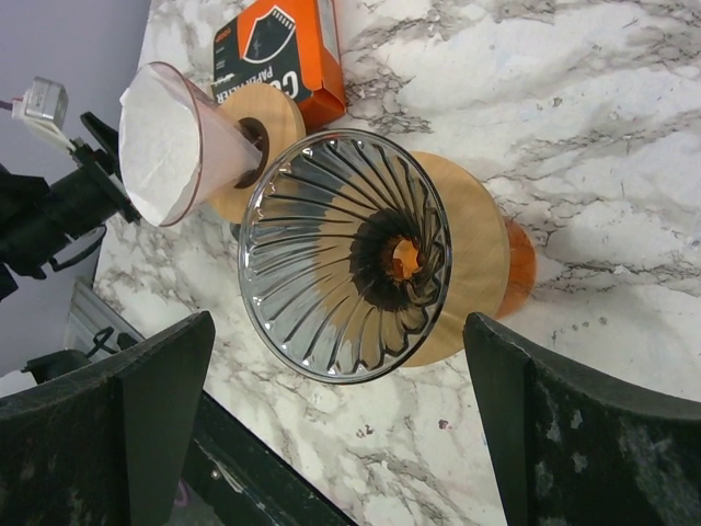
Question: Measure the point at x=675, y=61 to the point at x=129, y=368, straight line.
A) 36 cm
B) 17 cm
Answer: A) 36 cm

Question: Distance of the point at x=681, y=317 from the lens?
A) 19 cm
B) 40 cm
C) 28 cm
Answer: C) 28 cm

Question: Please give distance of the point at x=503, y=399 from the point at x=655, y=238.
A) 46 cm
B) 7 cm
C) 25 cm
D) 13 cm
Answer: C) 25 cm

Question: What's the distance from my viewpoint to the point at x=503, y=399?
A) 11 cm
B) 6 cm
C) 3 cm
D) 22 cm
Answer: A) 11 cm

Question: distance camera the point at x=655, y=238
A) 29 cm
B) 20 cm
Answer: A) 29 cm

Question: Guess how far the point at x=675, y=61 is from the lens.
A) 8 cm
B) 28 cm
C) 4 cm
D) 15 cm
Answer: B) 28 cm

Question: Calculate the distance from the point at x=358, y=398 to the point at x=681, y=317.
A) 13 cm
B) 27 cm
Answer: B) 27 cm

